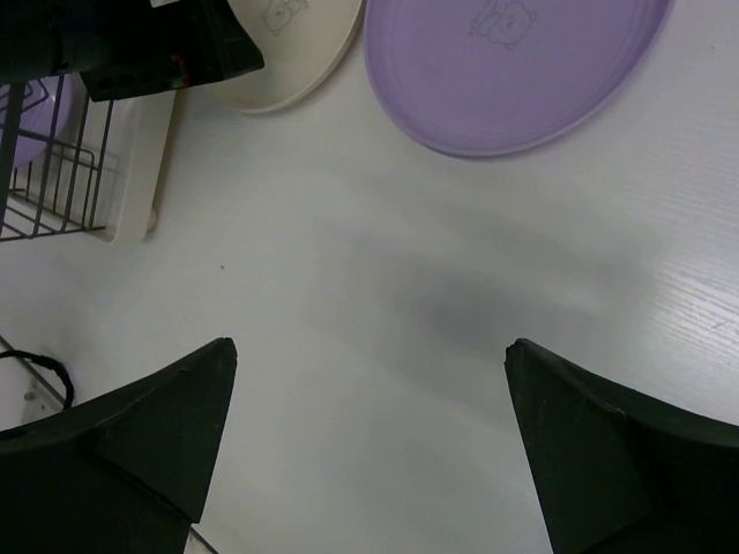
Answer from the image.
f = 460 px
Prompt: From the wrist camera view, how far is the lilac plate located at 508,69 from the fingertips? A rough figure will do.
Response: 10 inches.

